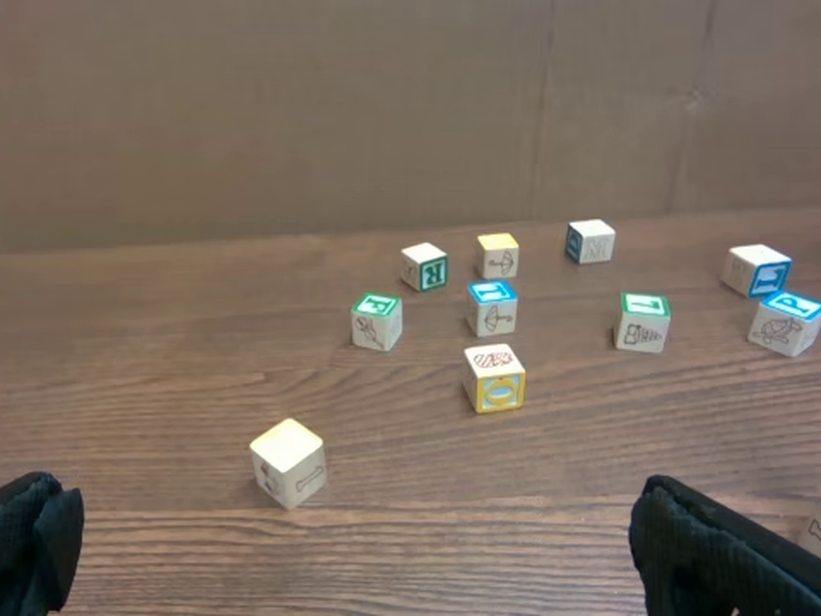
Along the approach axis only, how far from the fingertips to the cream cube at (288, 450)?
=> 16.2 cm
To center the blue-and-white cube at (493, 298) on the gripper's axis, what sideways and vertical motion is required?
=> 11.7 cm right and 10.3 cm down
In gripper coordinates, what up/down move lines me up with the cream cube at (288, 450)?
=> 12.5 cm down
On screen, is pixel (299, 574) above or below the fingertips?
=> below
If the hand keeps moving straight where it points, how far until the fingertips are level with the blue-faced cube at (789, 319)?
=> 25.8 cm
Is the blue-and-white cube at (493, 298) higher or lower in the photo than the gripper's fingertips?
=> higher
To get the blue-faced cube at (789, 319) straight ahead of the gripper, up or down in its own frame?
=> down
